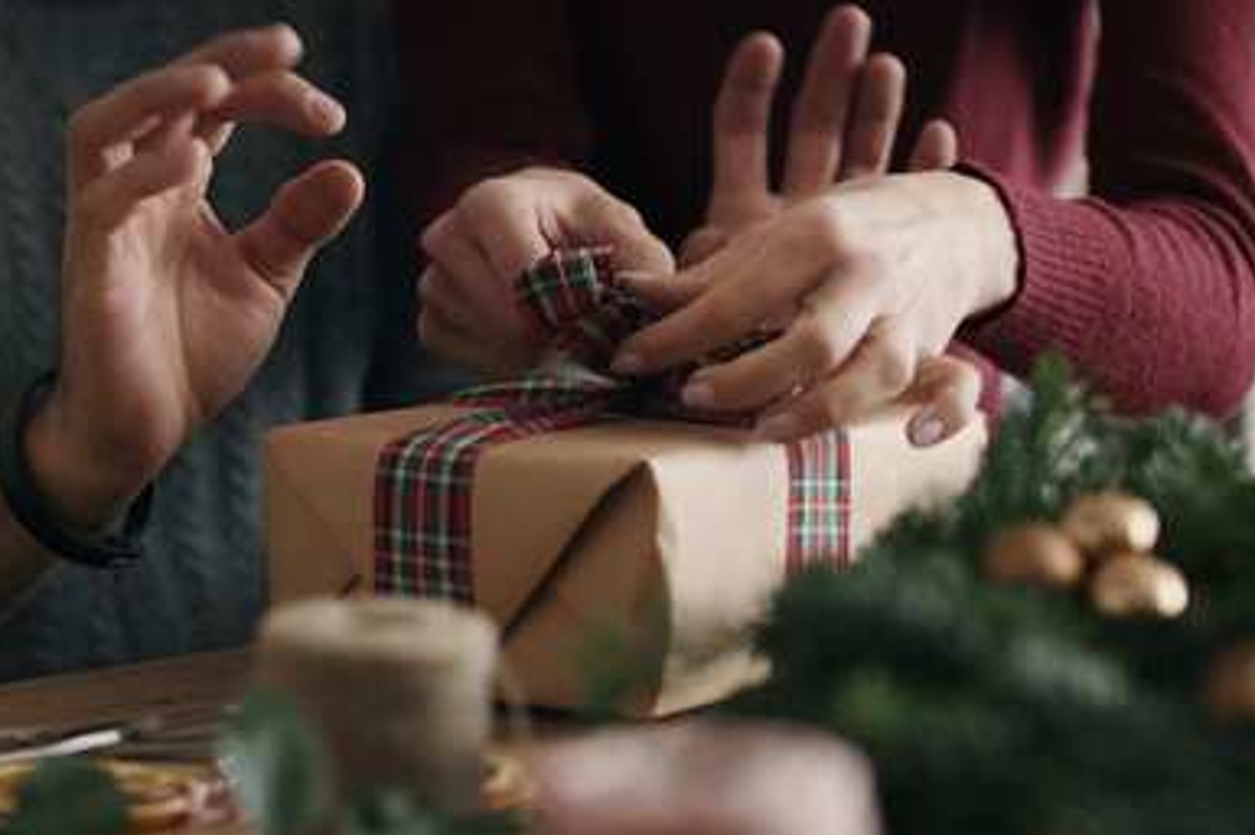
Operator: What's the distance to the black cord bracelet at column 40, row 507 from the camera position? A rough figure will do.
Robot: Depth: 150 cm.
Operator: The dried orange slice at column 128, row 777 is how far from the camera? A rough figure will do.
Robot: 120 cm.
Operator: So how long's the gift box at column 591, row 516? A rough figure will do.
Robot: That's around 25 cm.
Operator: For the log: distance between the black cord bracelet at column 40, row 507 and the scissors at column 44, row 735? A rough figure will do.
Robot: Somewhere around 22 cm.
